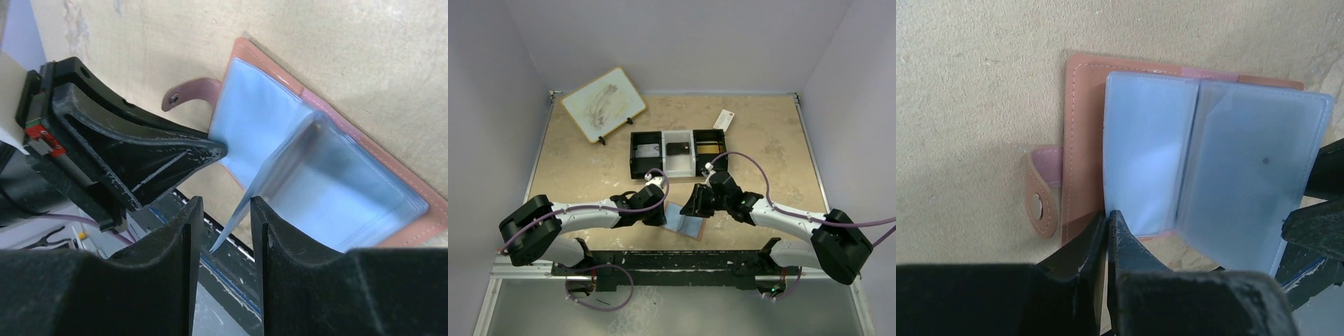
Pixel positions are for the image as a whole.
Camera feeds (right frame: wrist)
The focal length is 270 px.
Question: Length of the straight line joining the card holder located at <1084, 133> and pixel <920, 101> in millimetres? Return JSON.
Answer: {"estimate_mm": 65}

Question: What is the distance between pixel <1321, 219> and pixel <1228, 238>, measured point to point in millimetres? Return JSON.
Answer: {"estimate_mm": 55}

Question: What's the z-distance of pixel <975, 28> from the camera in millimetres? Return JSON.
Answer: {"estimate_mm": 102}

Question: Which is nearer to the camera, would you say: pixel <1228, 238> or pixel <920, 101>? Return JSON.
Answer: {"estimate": "pixel <920, 101>"}

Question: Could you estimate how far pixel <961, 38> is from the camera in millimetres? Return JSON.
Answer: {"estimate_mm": 101}

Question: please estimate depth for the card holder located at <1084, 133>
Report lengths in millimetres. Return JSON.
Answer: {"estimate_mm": 131}

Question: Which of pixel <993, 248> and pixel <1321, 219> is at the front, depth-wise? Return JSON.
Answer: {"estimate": "pixel <1321, 219>"}

